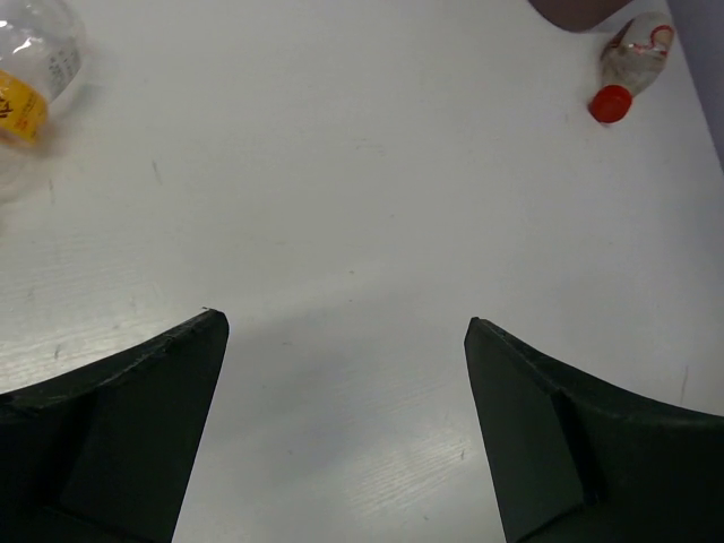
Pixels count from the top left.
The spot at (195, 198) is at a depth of 317 mm.
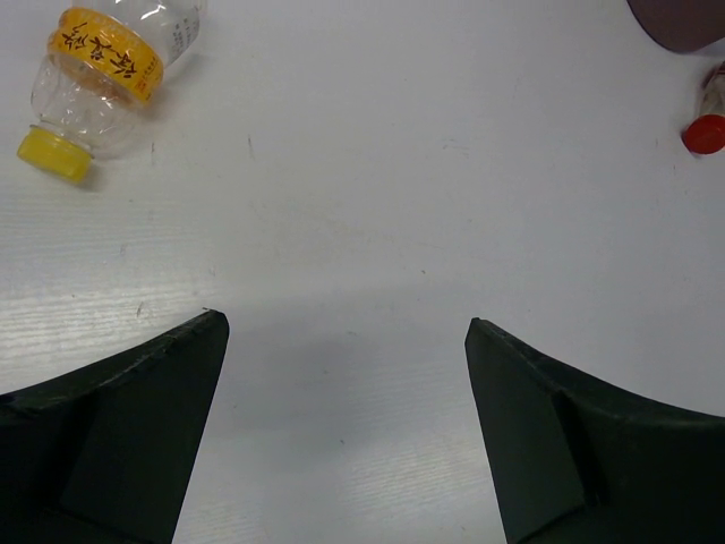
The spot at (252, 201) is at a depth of 311 mm.
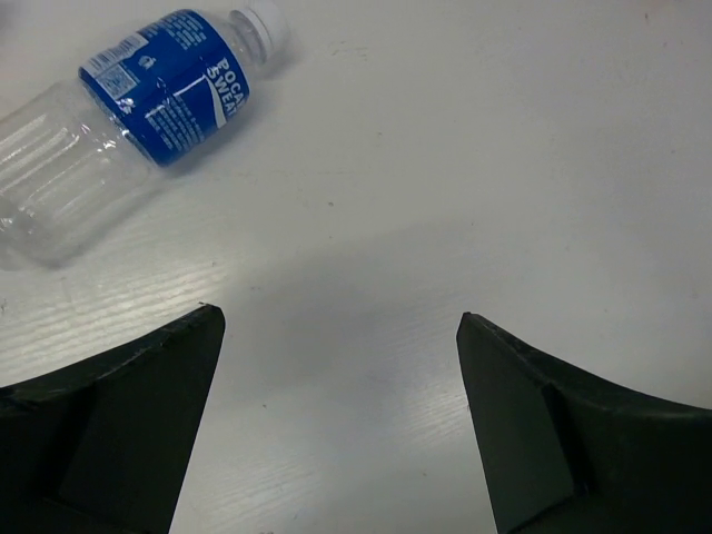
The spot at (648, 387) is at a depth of 366 mm.
